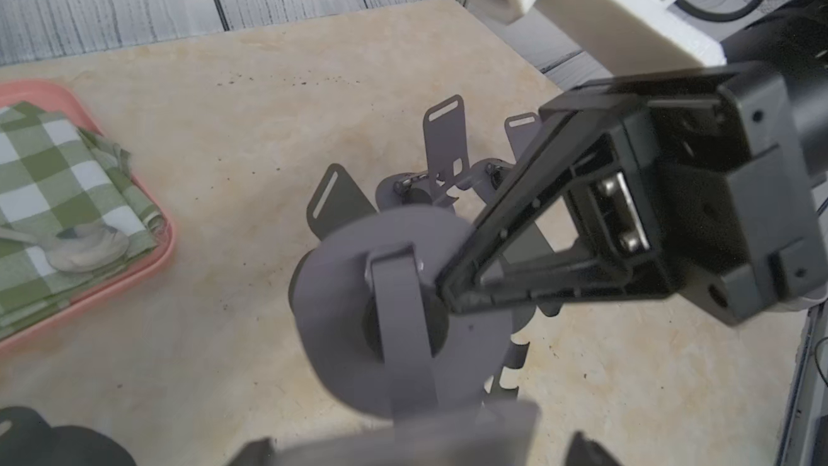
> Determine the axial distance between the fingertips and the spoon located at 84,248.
Roughly 0.185 m ahead of the tips.
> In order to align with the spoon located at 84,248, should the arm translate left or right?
Left, no doubt.
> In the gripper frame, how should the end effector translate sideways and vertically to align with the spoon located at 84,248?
The gripper should go 0.221 m left and 0.062 m down.
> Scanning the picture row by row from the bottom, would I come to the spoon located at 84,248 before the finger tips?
No.
